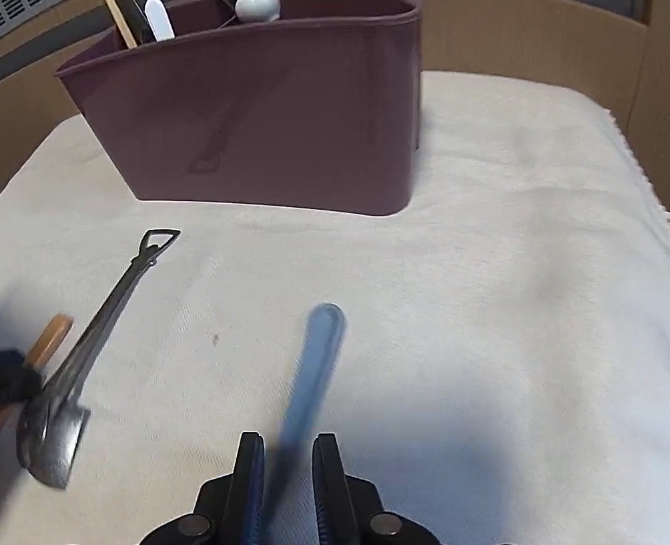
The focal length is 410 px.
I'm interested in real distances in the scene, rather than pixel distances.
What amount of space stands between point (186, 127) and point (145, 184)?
6.4 centimetres

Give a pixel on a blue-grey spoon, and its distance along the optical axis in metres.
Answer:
[319, 352], 0.160 metres

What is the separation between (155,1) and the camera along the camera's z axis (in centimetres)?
18.6

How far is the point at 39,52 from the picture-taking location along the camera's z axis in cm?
33.2

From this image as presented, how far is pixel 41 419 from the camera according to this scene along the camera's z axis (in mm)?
145

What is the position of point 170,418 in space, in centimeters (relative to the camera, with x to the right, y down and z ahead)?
(-6.5, 5.7, 14.7)

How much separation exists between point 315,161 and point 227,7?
4.46 inches

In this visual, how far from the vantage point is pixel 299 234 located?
8.09 inches

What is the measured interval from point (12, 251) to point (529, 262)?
0.336 meters

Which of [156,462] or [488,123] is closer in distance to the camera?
[156,462]

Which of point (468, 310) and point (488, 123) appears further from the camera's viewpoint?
point (488, 123)

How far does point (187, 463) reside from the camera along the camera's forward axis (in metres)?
0.134

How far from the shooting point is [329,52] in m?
0.142

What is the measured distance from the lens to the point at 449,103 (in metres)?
0.282

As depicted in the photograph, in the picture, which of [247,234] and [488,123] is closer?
[247,234]

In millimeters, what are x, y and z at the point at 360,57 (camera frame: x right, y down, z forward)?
(12, -82, 142)

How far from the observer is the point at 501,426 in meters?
0.132

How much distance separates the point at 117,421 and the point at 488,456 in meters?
0.148
